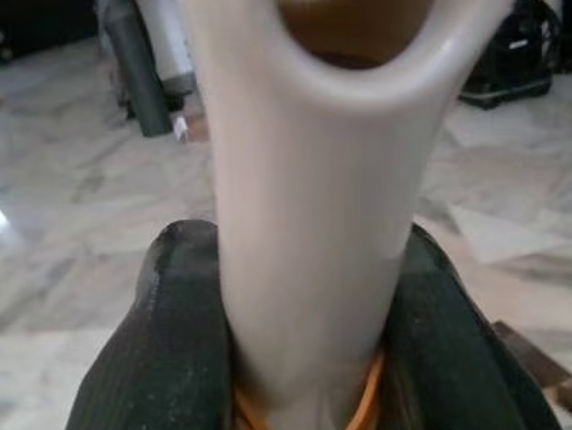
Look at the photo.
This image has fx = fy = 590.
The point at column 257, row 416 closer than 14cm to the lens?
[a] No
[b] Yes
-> b
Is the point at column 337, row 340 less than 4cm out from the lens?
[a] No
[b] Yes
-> a
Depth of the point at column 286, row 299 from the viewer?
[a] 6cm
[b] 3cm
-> a
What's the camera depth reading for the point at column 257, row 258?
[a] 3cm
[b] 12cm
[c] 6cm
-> c
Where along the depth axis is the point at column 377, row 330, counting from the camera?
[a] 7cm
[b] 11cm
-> a
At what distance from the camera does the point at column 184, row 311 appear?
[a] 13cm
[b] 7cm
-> b
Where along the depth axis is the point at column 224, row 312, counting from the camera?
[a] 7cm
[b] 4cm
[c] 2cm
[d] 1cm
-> a
